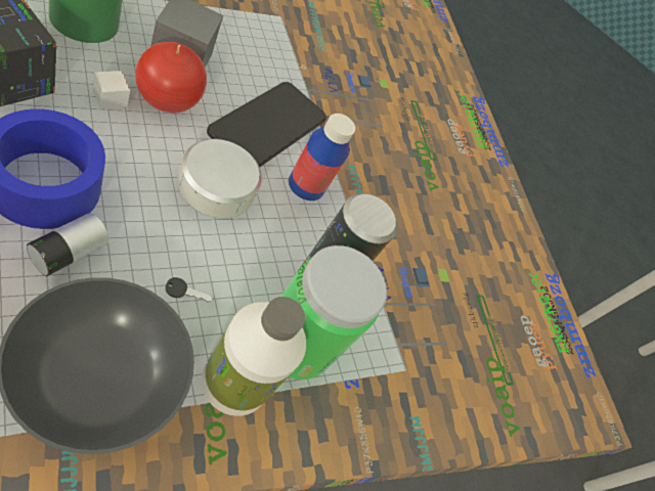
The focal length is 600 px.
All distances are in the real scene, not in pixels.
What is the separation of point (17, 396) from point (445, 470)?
39.0 cm

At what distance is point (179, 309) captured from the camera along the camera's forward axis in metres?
0.559

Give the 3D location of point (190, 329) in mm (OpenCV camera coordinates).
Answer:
(-126, 78, 553)

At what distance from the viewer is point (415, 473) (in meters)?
0.572

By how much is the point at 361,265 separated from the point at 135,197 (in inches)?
9.99

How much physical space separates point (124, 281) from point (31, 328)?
8.0 cm

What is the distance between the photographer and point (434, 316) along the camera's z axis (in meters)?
0.674

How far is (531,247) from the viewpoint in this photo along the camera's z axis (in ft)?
2.630

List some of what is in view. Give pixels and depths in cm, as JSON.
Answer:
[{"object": "cube", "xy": [111, 89], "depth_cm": 63.0}, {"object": "phone", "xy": [269, 122], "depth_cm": 72.5}, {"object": "bottle", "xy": [321, 158], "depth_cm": 63.6}]

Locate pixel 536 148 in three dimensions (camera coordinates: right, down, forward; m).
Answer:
(0.762, -0.352, 2.211)

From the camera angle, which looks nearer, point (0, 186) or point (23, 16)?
point (0, 186)

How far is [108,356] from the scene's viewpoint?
1.664 feet

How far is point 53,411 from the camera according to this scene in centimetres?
46.4

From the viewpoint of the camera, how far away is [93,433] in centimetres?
46.3

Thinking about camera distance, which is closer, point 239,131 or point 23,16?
point 23,16

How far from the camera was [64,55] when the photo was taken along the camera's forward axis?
669 mm

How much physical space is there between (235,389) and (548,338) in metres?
0.415

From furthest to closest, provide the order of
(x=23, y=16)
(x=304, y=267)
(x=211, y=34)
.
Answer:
(x=211, y=34) → (x=23, y=16) → (x=304, y=267)
